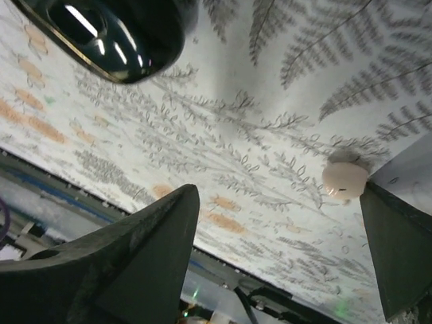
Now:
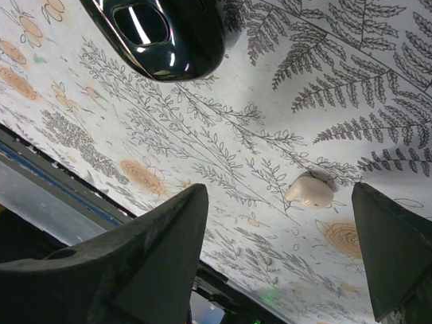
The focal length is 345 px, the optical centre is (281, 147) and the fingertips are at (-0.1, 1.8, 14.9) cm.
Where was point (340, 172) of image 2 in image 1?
[361, 149]
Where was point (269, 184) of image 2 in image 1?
[292, 182]
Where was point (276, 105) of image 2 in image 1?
[265, 84]
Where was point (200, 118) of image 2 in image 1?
[199, 122]
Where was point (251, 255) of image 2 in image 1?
[304, 265]
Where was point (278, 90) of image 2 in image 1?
[260, 65]
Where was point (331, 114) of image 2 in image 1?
[326, 78]
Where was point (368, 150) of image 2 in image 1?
[384, 112]
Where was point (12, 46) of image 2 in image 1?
[26, 93]
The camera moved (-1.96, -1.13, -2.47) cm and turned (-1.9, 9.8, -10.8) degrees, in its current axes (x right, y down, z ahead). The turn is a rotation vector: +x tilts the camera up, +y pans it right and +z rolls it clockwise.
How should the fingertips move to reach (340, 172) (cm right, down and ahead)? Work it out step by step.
In image 1: (361, 149)
Lens distortion: small
With the camera's turn undone = (361, 149) rotated by (1.9, -9.8, 10.8) degrees = (300, 147)
Parallax in x = 300 - 340 = -40 px
Pixels from centre = 300 - 281 = 19 px
Depth = (focal length * move right - pixels from centre * move ahead) / parallax = (345 * (-1.96) - 19 * (-2.47)) / (-40) = (-676.2 - (-46.93)) / (-40) = -629.27 / (-40) = 15.7 cm
Right of the camera = (x - centre x) * depth / focal length = (340 - 281) * 15.7 / 345 = 2.7 cm
Down from the camera = (y - centre y) * depth / focal length = (172 - 147) * 15.7 / 345 = 1.1 cm
From the fingertips = (right, down, depth) - fingertips = (2.7, 1.1, 15.7) - (-0.1, 1.8, 14.9) = (2.8, -0.7, 0.8) cm
Between the fingers? maybe
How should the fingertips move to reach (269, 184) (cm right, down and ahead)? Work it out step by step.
In image 1: (292, 182)
Lens distortion: small
With the camera's turn undone = (292, 182) rotated by (1.9, -9.8, 10.8) degrees = (227, 167)
Parallax in x = 227 - 269 = -42 px
Pixels from centre = 227 - 281 = -54 px
Depth = (focal length * move right - pixels from centre * move ahead) / parallax = (345 * (-1.96) - (-54) * (-2.47)) / (-42) = (-676.2 - 133.38) / (-42) = -809.58 / (-42) = 19.3 cm
Right of the camera = (x - centre x) * depth / focal length = (269 - 281) * 19.3 / 345 = -0.7 cm
Down from the camera = (y - centre y) * depth / focal length = (184 - 147) * 19.3 / 345 = 2.1 cm
From the fingertips = (right, down, depth) - fingertips = (-0.7, 2.1, 19.3) - (-0.1, 1.8, 14.9) = (-0.6, 0.3, 4.4) cm
Between the fingers? no
